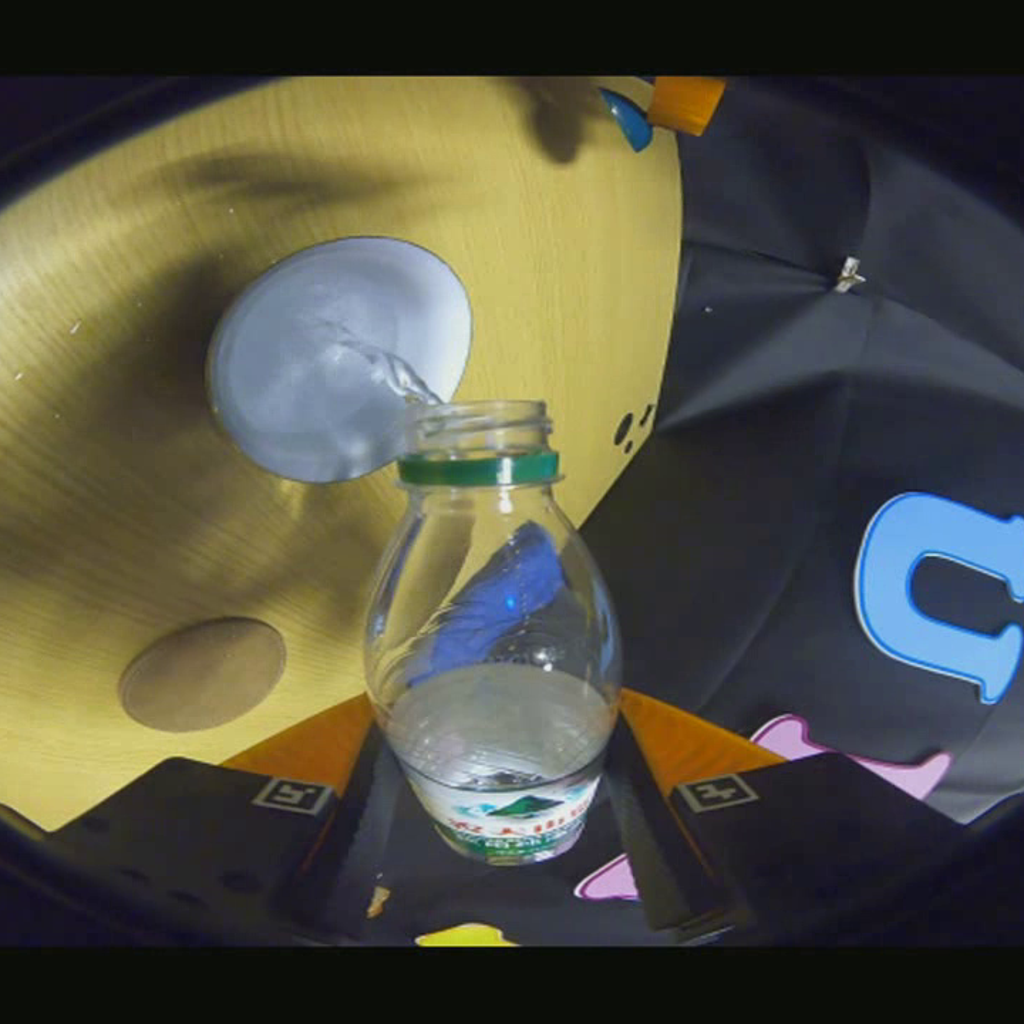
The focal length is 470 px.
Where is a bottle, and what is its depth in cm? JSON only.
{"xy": [492, 649], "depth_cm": 9.1}
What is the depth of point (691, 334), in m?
0.500
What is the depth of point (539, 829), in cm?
10.8
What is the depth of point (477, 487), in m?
0.089
